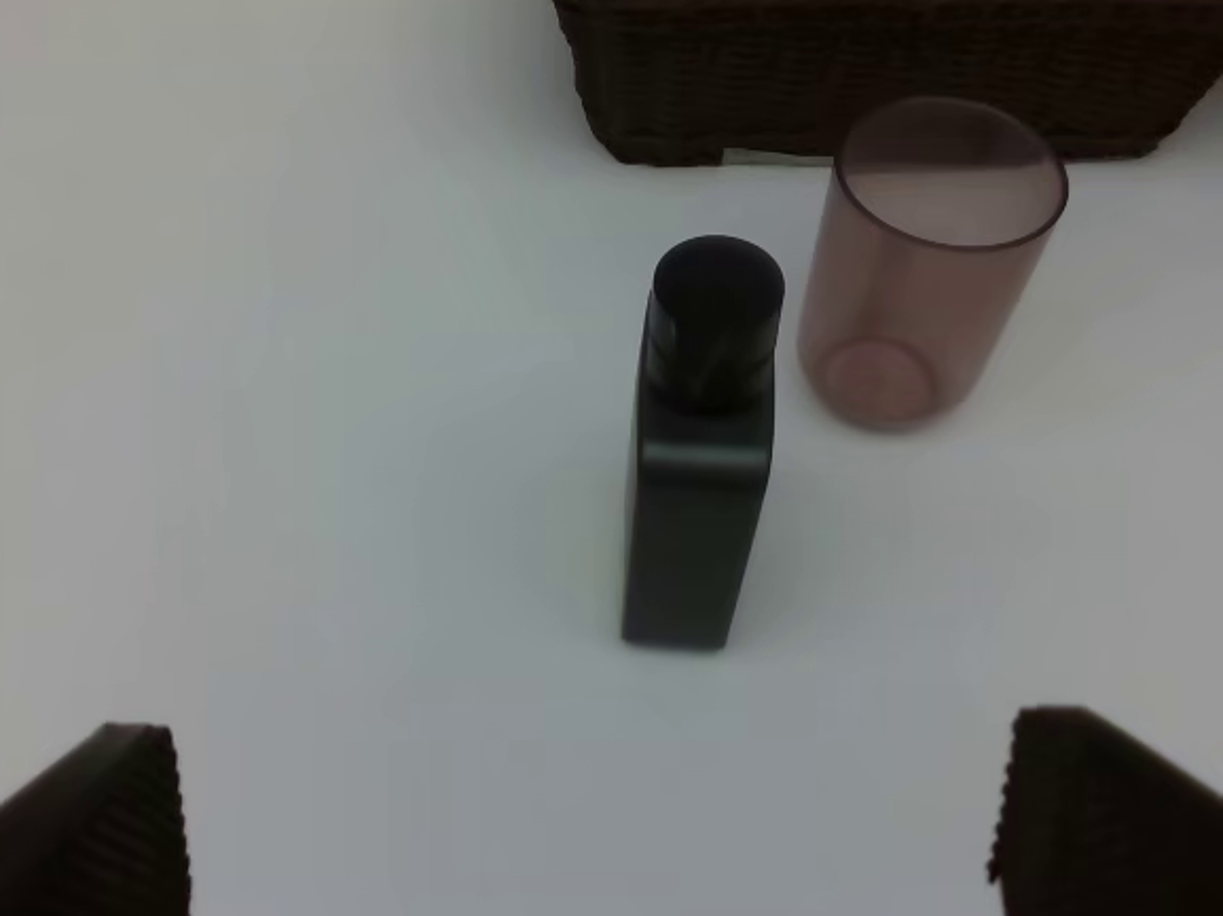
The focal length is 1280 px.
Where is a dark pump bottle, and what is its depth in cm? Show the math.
Location: (707, 352)
Edges: (634, 437), (771, 448)
Apparent size = √((771 − 634)² + (448 − 437)²) = 137 px
Actual size ≈ 3.4 cm
Depth = focal length × actual size ÷ apparent size = 1280 × 3.4 ÷ 137 = 31.8 cm
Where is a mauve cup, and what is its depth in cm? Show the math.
Location: (948, 197)
Edges: (836, 410), (988, 106)
Apparent size = √((988 − 836)² + (410 − 106)²) = 340 px
Actual size ≈ 10.6 cm
Depth = focal length × actual size ÷ apparent size = 1280 × 10.6 ÷ 340 = 39.9 cm
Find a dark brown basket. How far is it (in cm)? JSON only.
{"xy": [718, 39], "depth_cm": 44.5}
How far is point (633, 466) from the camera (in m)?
0.328
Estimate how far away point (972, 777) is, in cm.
36.2
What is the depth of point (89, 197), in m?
0.494
